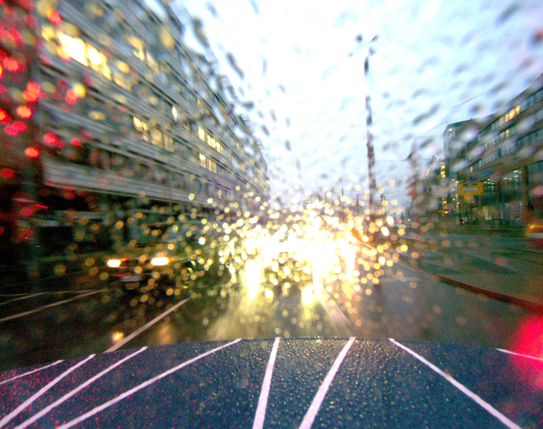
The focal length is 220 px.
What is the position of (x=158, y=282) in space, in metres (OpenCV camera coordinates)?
(-2.56, 1.54, 5.03)

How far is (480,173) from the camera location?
174 ft

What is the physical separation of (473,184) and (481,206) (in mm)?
24833

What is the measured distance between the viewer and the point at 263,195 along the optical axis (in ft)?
203

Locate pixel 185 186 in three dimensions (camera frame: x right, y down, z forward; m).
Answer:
(-8.74, -2.82, 22.94)

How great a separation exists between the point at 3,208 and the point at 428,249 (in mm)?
24171

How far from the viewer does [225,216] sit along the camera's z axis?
3493cm

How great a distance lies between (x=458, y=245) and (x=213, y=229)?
15412mm

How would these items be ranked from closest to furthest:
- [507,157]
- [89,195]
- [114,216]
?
[89,195]
[114,216]
[507,157]

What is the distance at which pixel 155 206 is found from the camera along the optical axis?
68.3ft

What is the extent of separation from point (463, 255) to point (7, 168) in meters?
22.2

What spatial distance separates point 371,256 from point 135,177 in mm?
17535

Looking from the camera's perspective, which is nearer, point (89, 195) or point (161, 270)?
point (161, 270)

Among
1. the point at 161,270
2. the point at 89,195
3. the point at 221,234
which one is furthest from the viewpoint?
the point at 89,195

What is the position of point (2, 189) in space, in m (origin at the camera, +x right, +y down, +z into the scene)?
(-14.90, -1.36, 12.84)

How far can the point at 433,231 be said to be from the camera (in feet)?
101

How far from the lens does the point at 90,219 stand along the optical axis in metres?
16.1

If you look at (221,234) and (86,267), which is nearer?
(221,234)

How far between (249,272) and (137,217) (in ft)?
49.5

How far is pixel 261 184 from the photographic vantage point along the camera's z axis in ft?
199

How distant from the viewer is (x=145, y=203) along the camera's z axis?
64.4 feet

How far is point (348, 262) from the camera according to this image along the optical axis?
358 inches

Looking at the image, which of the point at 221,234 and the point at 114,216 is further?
the point at 114,216
